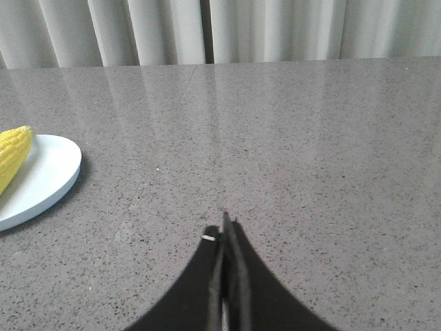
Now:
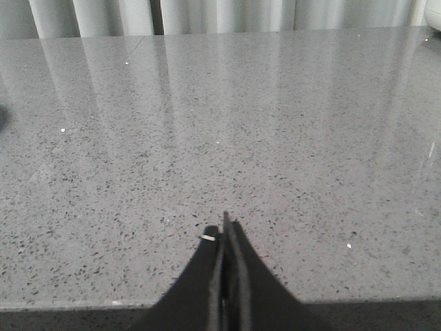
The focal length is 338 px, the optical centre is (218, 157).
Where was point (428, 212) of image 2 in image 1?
out of view
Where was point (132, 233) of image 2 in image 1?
hidden
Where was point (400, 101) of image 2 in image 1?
[439, 163]
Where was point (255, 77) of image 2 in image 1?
[300, 124]
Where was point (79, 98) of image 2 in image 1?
[145, 147]
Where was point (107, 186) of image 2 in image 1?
[176, 250]
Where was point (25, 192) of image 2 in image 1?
[112, 252]
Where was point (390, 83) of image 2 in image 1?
[432, 139]
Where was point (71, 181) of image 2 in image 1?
[147, 242]
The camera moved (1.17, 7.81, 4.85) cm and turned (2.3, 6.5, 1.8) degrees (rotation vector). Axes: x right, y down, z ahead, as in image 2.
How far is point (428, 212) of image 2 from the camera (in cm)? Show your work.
Match in image 1: out of view, so can't triangulate
Estimated depth ≈ 22.0 cm
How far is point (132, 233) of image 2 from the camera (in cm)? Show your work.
Match in image 1: hidden, so can't triangulate
Estimated depth ≈ 21.1 cm
